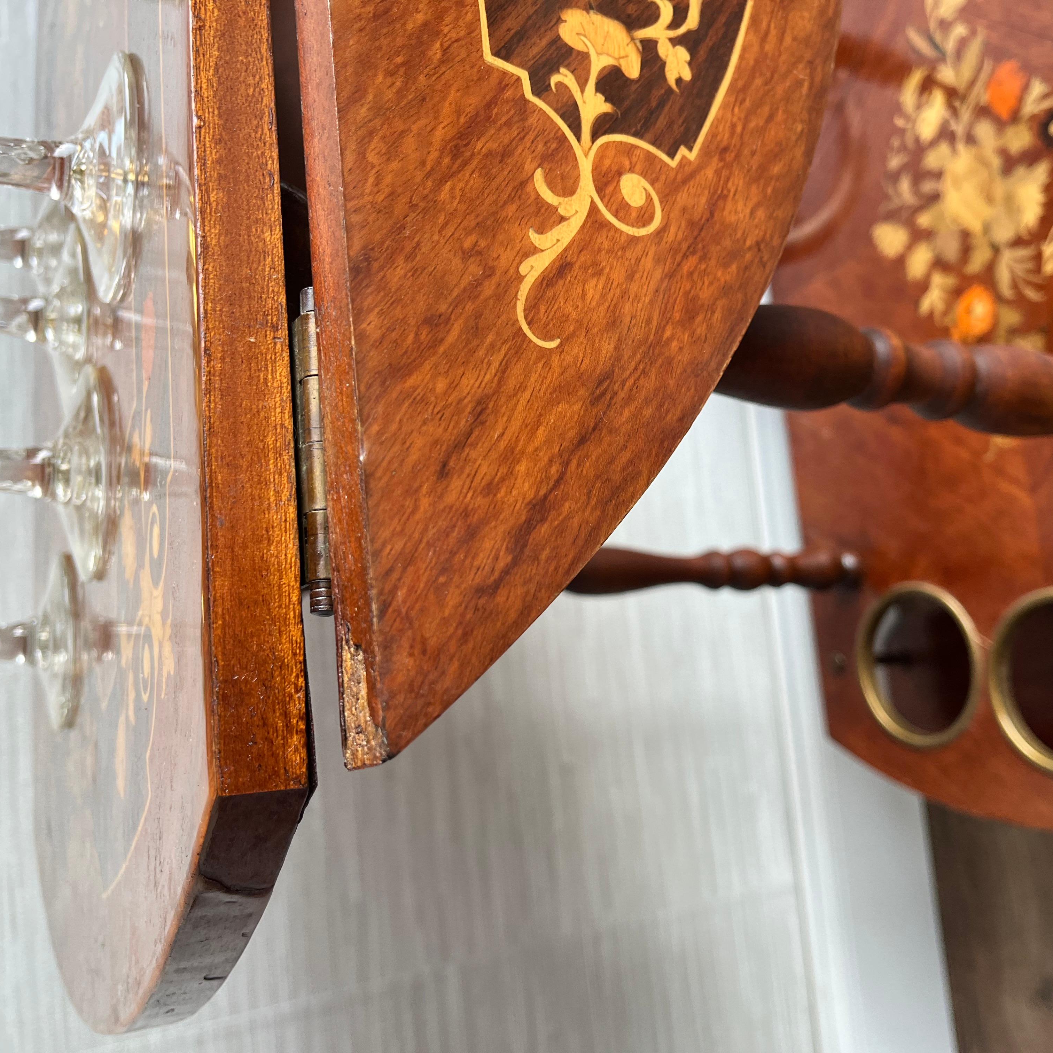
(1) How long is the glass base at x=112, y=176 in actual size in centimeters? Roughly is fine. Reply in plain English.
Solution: Best guess, 7cm.
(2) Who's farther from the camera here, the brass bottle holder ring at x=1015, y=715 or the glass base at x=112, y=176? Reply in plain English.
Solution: The brass bottle holder ring is the more distant one.
